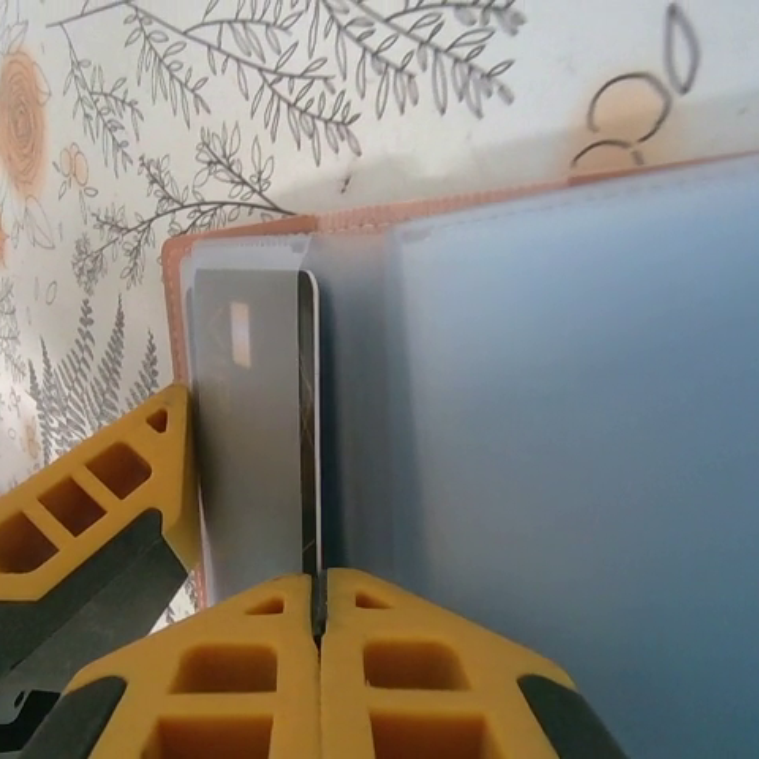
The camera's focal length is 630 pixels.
### Is the credit card at pixel (310, 411) higher or lower than the gripper's aim point in the wrist camera, and by what distance?
Up by 2.2 cm.

